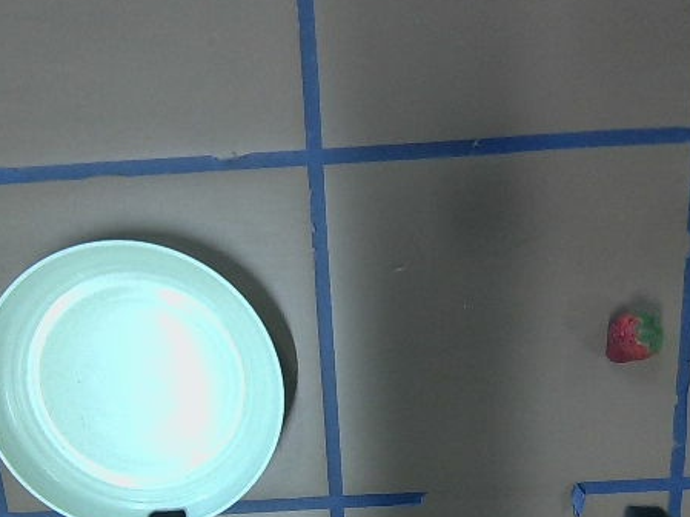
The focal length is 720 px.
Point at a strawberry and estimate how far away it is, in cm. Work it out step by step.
Location: (635, 336)
Edge pixels: (633, 313), (633, 360)
Span in the image = 360 - 313 = 47 px
Actual span ~ 3.0 cm
Depth = focal length * actual span / span in the image = 720 * 3.0 / 47 = 46.0 cm
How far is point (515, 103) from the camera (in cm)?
43.7
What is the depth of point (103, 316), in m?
0.47
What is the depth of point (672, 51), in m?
0.43
